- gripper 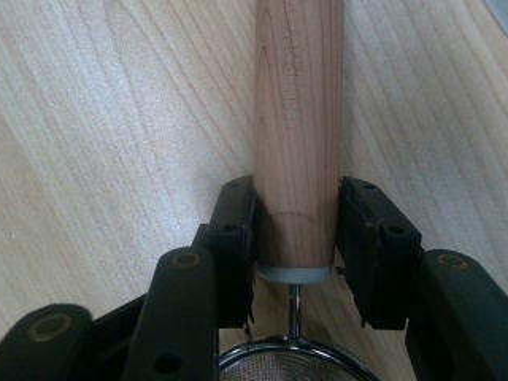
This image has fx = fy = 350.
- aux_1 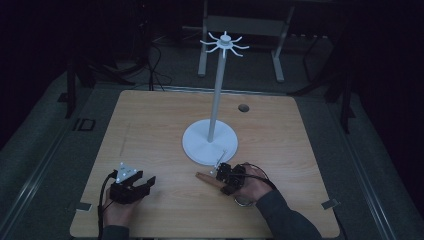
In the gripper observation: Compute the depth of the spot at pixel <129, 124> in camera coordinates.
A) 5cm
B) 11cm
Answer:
B
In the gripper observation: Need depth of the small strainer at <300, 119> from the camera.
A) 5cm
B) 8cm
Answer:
B
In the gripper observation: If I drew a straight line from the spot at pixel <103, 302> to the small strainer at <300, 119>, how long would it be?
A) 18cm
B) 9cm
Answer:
B
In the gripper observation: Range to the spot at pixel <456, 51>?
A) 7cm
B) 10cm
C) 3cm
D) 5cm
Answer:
B
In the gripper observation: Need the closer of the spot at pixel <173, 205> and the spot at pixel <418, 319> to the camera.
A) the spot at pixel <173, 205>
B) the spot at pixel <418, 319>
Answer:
B
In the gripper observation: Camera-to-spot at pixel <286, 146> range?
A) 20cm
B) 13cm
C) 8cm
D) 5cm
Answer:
C
